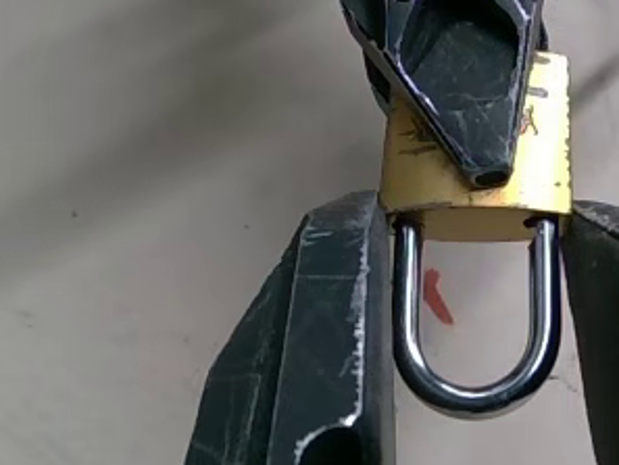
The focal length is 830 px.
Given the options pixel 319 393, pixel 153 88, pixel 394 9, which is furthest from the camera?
pixel 153 88

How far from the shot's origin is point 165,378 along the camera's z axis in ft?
0.546

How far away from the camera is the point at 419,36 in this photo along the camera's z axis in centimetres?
11.0

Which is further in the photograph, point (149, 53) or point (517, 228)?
point (149, 53)

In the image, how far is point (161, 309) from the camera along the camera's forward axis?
6.80 inches

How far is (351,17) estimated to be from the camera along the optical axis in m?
0.114

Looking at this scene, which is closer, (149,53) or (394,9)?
(394,9)

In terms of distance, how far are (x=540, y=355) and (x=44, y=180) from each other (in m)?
0.122

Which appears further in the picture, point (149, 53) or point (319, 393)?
point (149, 53)

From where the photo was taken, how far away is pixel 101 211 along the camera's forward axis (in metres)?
0.179

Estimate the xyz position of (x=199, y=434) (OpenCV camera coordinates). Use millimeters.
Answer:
(-9, 16, 68)

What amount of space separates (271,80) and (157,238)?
5.5 cm

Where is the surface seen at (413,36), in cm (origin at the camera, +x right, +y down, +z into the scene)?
(1.4, -2.6, 10.9)

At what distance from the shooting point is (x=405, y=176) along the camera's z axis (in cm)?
10.8

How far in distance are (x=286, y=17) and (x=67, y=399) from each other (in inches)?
4.49

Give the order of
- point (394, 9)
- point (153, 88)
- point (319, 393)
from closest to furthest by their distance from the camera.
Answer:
point (319, 393) < point (394, 9) < point (153, 88)

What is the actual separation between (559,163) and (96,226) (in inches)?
4.12

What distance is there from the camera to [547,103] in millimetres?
110

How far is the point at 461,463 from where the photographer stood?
0.574ft

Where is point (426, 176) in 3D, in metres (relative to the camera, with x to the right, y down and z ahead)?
(0.015, -0.007, 0.107)

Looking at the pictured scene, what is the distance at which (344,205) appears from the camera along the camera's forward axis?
10.6cm

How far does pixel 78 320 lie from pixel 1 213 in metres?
0.027
